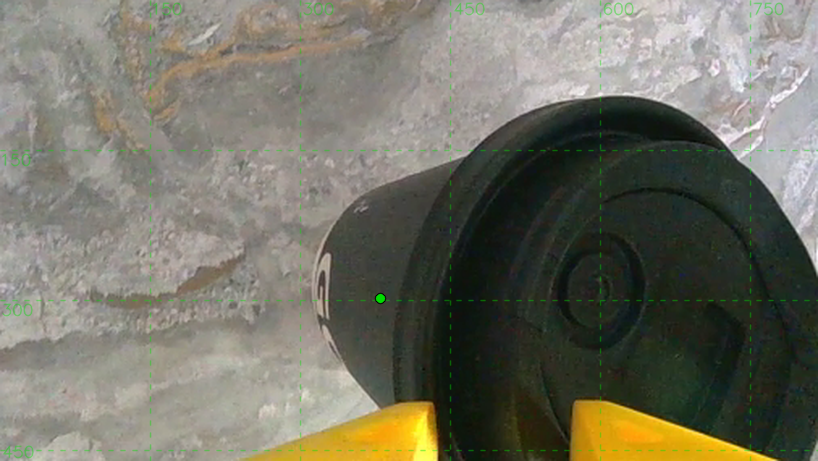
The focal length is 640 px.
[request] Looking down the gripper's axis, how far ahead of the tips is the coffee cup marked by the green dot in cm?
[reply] 2.5 cm
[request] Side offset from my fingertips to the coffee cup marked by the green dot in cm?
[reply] 2.1 cm to the left
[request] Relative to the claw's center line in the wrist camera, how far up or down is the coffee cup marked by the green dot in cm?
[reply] 0.8 cm up
